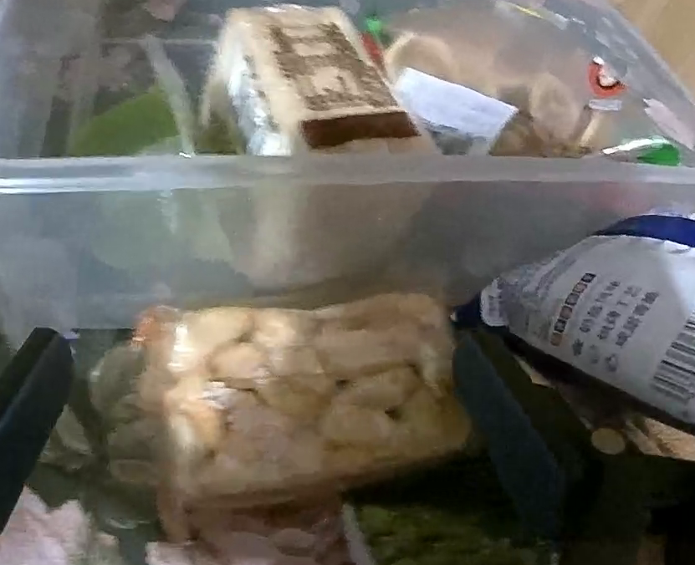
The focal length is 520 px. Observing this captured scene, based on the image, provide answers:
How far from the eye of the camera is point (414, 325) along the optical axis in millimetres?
126

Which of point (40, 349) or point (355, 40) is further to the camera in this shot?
point (355, 40)

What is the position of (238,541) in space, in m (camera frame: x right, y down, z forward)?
(-0.024, 0.065, 0.115)

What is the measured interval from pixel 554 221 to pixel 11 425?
0.131 metres

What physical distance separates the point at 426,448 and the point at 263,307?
54 mm

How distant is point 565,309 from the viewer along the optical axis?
0.418 ft

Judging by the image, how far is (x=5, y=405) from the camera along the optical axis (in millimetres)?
72

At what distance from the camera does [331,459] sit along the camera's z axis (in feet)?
0.358

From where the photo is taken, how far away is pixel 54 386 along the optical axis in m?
0.089

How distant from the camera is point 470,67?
0.131m

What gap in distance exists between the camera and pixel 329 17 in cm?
14.0

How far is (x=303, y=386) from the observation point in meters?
0.113

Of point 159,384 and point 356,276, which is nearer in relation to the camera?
point 159,384

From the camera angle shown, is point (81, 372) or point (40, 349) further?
point (81, 372)

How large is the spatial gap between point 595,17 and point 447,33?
14.1 cm

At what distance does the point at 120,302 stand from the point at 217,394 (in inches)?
1.43

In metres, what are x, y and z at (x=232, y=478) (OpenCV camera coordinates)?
(-0.023, 0.043, 0.103)

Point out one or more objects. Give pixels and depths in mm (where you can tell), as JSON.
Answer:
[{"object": "brown-topped cake pack", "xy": [315, 80], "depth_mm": 123}, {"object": "clear plastic bin", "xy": [181, 189]}]
